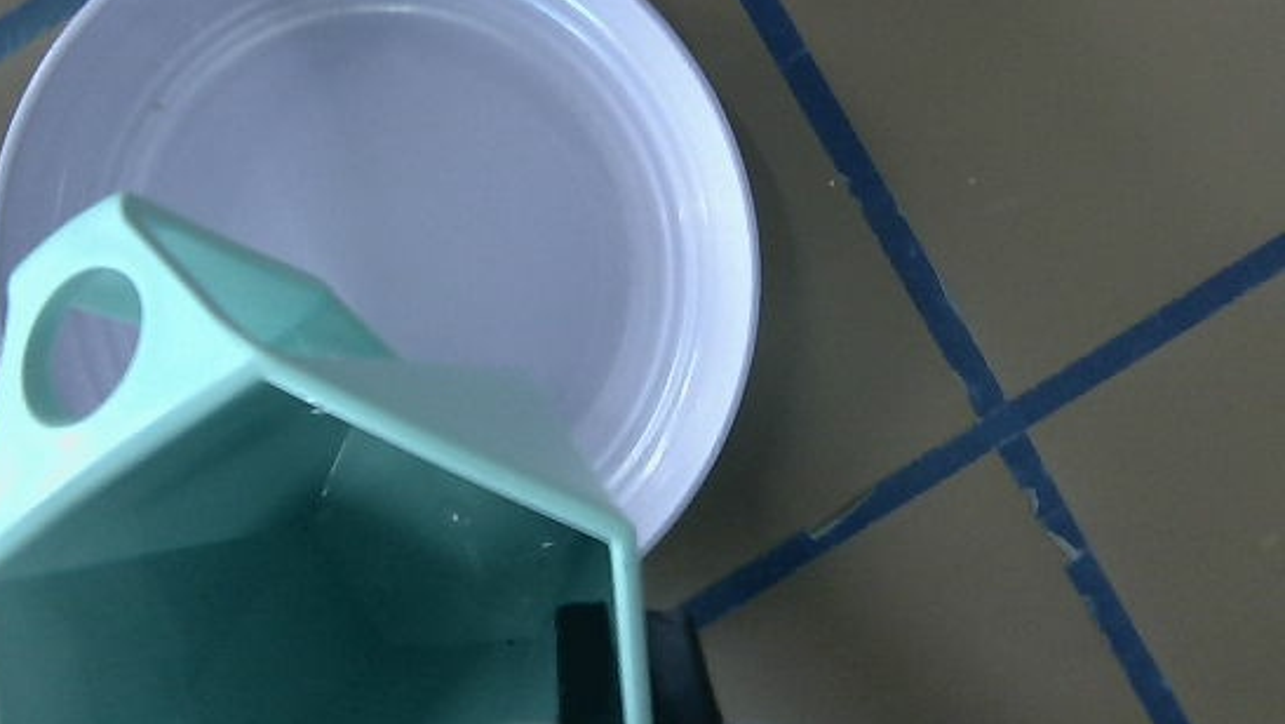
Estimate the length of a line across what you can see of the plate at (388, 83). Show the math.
Actual size ≈ 19.7 cm
Opposite edges: (45, 60), (758, 284)
Apparent size = √((758 − 45)² + (284 − 60)²) = 747 px
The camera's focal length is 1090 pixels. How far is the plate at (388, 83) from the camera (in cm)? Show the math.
Distance from the camera = focal length × actual size ÷ apparent size = 1090 × 19.7 ÷ 747 = 28.7 cm
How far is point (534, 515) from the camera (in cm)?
23.4
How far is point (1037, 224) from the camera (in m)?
0.306
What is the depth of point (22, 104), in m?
0.285
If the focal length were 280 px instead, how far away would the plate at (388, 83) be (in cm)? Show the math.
Distance from the camera = focal length × actual size ÷ apparent size = 280 × 19.7 ÷ 747 = 7.4 cm
